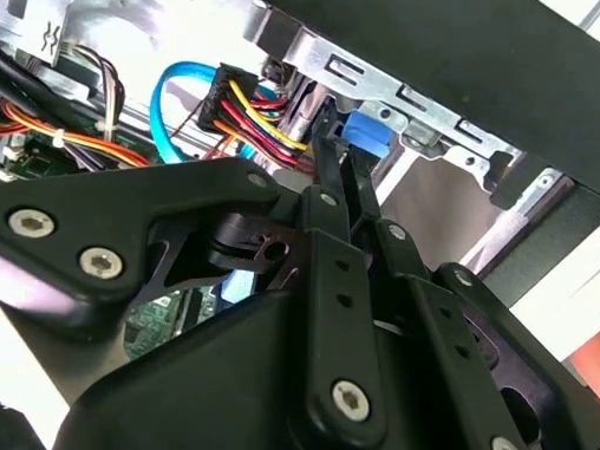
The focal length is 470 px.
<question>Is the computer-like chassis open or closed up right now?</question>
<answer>It's open, with the wiring and circuit boards inside exposed.</answer>
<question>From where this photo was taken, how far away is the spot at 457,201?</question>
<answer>22.2cm</answer>
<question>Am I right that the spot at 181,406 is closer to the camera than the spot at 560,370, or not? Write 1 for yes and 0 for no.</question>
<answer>1</answer>
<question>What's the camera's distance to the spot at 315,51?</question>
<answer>13.1cm</answer>
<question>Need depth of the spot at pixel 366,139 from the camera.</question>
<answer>15.4cm</answer>
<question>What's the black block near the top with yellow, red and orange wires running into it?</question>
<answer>It's a multi-pin wire connector.</answer>
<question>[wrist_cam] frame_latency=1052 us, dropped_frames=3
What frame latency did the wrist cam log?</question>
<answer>1052 us</answer>
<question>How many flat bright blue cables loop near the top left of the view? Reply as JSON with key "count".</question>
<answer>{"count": 1}</answer>
